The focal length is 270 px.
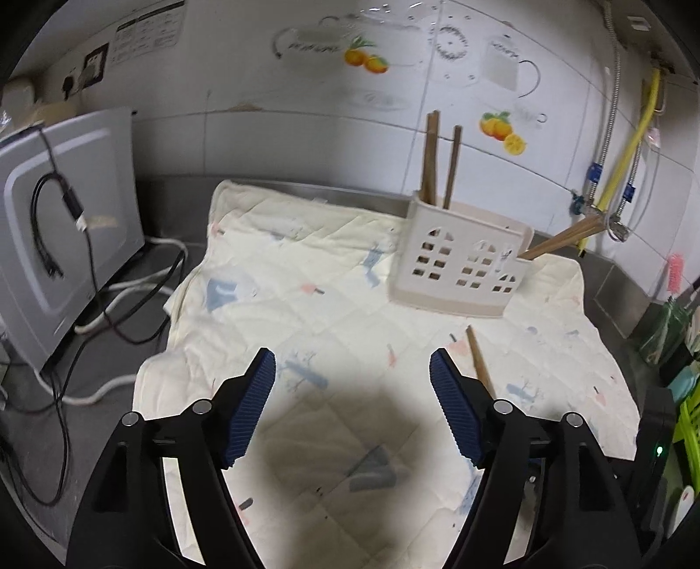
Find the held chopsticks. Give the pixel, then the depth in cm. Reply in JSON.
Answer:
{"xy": [479, 358], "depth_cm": 29.8}

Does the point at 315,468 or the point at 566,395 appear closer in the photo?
the point at 315,468

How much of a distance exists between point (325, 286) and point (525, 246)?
0.304 metres

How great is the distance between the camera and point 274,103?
323 millimetres

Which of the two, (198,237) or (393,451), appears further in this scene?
(198,237)

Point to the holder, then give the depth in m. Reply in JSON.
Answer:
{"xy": [460, 262], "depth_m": 0.323}

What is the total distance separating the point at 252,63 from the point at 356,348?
1.389ft

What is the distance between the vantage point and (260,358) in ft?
0.330

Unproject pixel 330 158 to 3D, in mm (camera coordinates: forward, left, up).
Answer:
(379, 34, 189)

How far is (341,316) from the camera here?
32.8 centimetres

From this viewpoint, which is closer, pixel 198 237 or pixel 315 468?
pixel 315 468

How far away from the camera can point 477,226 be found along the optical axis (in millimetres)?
291

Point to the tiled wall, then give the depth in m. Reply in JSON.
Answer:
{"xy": [262, 109], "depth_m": 0.327}

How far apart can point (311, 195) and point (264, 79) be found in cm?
20.1

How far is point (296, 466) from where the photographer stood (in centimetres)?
17.4

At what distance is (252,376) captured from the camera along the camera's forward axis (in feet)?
0.294

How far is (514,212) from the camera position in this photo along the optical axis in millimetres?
430

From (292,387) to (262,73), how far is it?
1.363ft

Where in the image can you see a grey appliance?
(65, 228)

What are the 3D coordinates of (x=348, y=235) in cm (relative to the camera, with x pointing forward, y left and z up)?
(39.7, 0.6, 7.0)

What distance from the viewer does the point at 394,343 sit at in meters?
0.306
